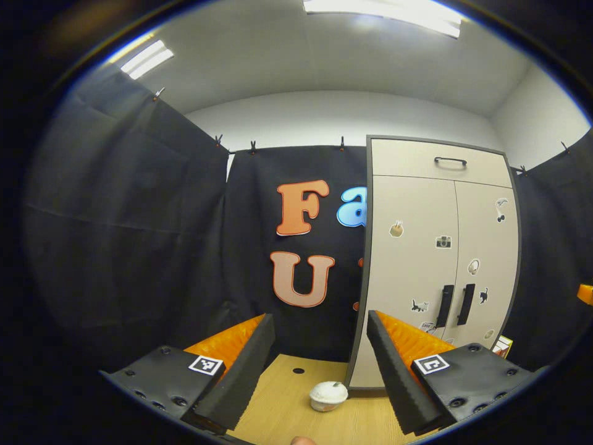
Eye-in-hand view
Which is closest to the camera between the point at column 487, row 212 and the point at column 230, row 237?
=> point at column 487, row 212
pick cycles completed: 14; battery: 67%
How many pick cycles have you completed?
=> I have completed 14 pick cycles.
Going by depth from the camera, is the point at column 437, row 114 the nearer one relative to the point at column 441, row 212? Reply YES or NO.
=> NO
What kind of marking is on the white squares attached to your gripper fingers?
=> Black-and-white square tag patterns
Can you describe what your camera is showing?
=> I see a pale two-door cabinet with stickers standing on a wooden surface, with a small white object in front of it, black curtains with big colourful letters behind, and my gripper's two fingers in the foreground.
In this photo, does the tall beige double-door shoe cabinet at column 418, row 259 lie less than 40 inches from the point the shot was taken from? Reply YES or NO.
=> YES
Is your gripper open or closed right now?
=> My gripper is open.
